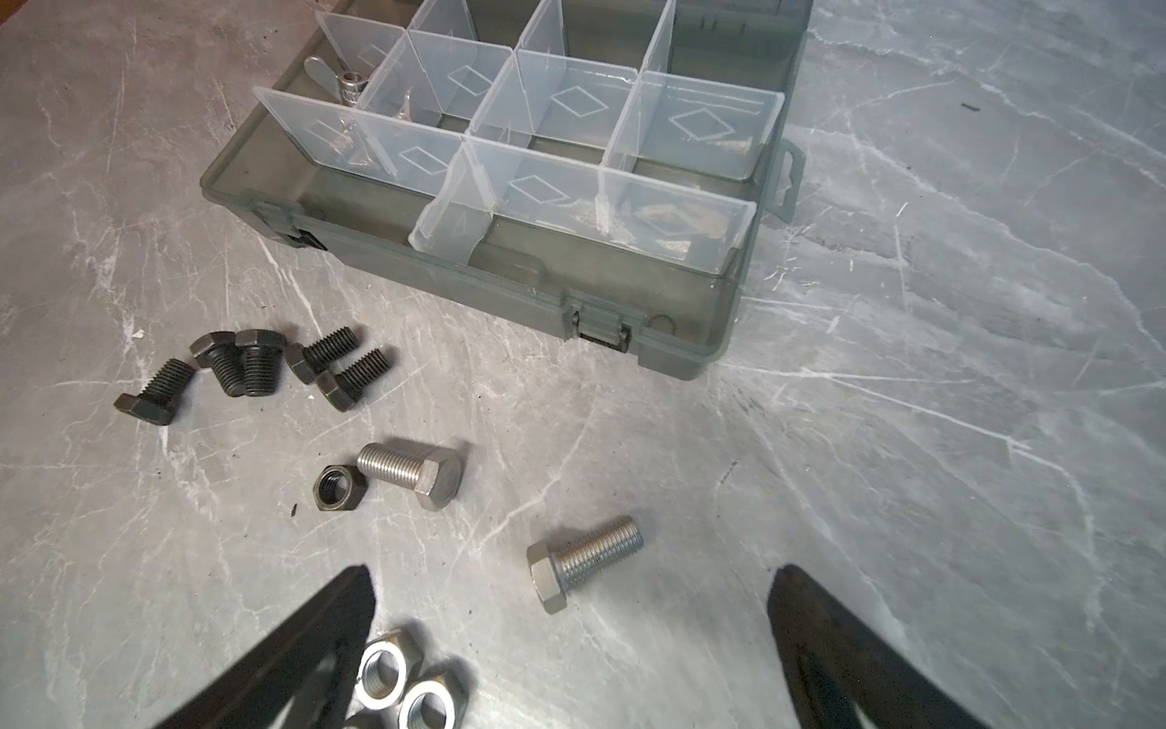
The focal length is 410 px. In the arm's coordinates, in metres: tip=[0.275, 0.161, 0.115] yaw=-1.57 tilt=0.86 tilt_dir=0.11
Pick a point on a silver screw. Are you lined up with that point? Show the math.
Silver screw: pixel (586, 559)
Where the gripper would land if lowered straight down: (591, 560)
Gap right in the picture ≈ -0.002 m
Gap up in the picture ≈ 0.000 m
Picture right, in the arm's axes = (cos(yaw), sin(yaw)) = (cos(-1.57), sin(-1.57)) = (0.001, -1.000)
Picture up, in the arm's axes = (-sin(yaw), cos(yaw)) = (1.000, 0.001)
Move = gap right · picture right + gap up · picture up = -0.002 · (0.001, -1.000) + 0.000 · (1.000, 0.001) = (0.000, 0.002) m
Goal = tip + move = (0.275, 0.161) + (0.000, 0.002) = (0.275, 0.163) m
Length of the move = √(0.000² + 0.002²) = 0.002 m
Lined up (within 0.02 m)? 0.002 < 0.02, so yes
